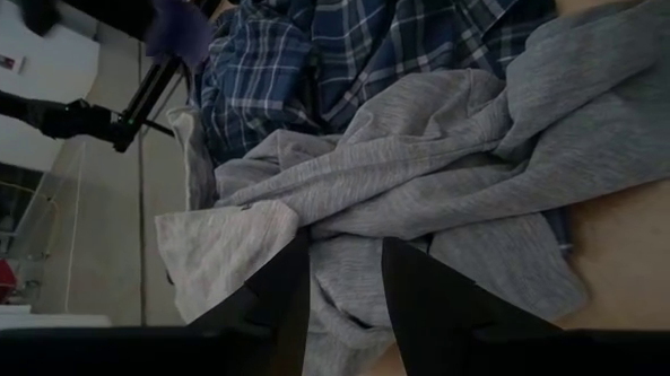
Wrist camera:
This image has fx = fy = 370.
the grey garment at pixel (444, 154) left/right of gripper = right
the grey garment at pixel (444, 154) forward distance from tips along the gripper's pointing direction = 8.1 cm
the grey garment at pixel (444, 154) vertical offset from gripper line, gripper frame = up 0.8 cm
